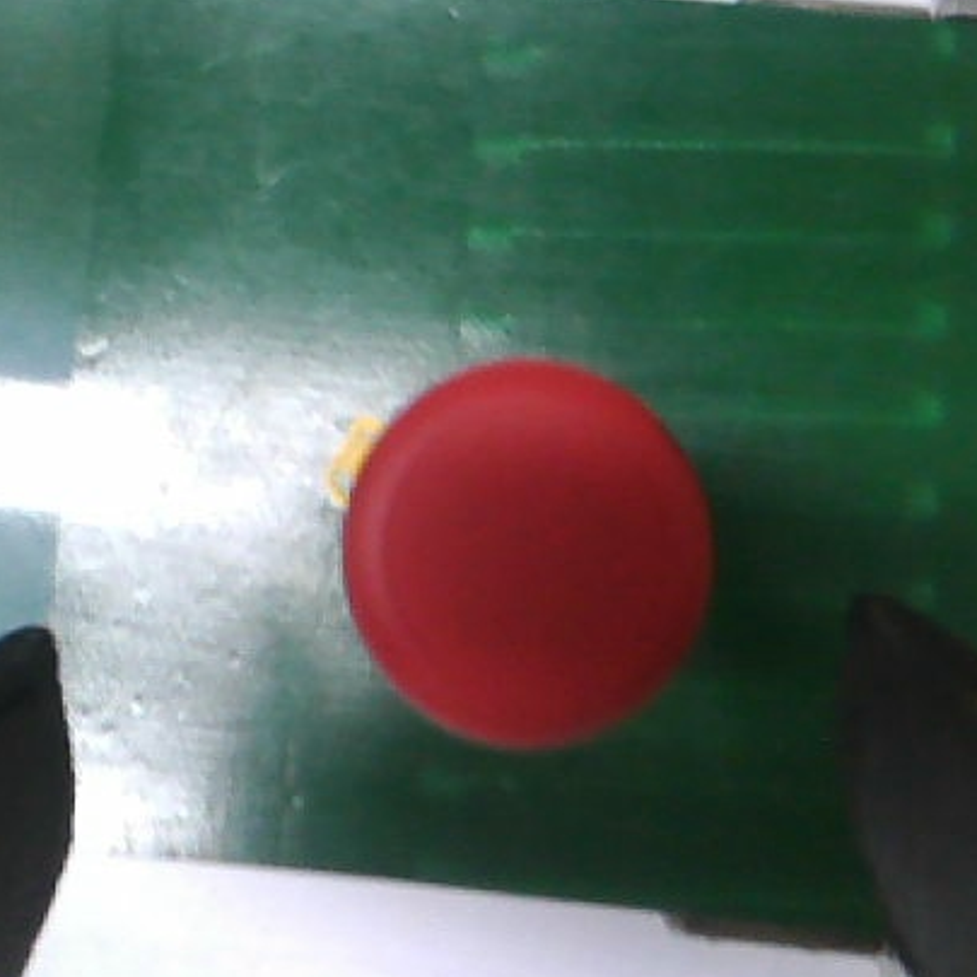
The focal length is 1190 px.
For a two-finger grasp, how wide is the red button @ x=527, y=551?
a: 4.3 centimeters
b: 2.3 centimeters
a: 4.3 centimeters

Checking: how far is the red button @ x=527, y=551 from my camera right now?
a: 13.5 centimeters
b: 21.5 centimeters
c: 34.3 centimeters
a: 13.5 centimeters

